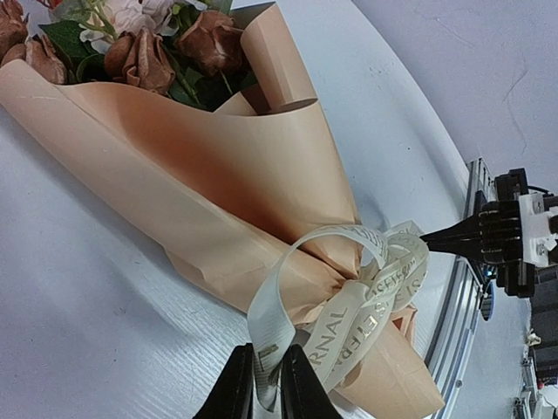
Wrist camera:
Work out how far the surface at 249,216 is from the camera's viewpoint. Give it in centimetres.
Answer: 14.1 cm
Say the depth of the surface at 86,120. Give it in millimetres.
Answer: 101 mm
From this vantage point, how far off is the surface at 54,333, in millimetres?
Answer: 124 mm
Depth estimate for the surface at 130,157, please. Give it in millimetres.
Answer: 110 mm
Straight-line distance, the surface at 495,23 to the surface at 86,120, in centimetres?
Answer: 62.4 cm
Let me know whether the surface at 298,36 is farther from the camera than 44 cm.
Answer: No
